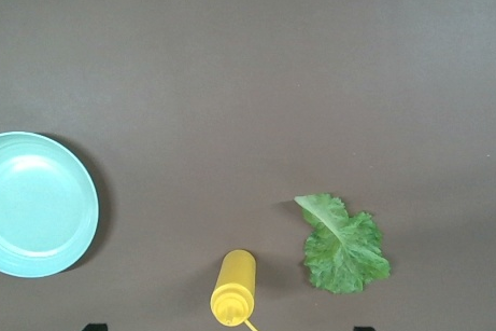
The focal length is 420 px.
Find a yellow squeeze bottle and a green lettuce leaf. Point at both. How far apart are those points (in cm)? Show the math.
Yellow squeeze bottle: at (234, 291), depth ≈ 44.7 cm
Green lettuce leaf: at (343, 259), depth ≈ 57.2 cm
Gap across the image ≈ 14.3 cm
Depth gap = 57.2 - 44.7 = 12.5 cm
Straight-line distance = √(gap across the image² + depth gap²) = √(14.3² + 12.5²) = 19.0 cm
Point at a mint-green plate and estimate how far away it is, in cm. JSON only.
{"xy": [24, 194], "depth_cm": 57.0}
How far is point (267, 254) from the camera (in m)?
0.589
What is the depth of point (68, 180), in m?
0.566
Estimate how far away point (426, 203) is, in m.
0.578
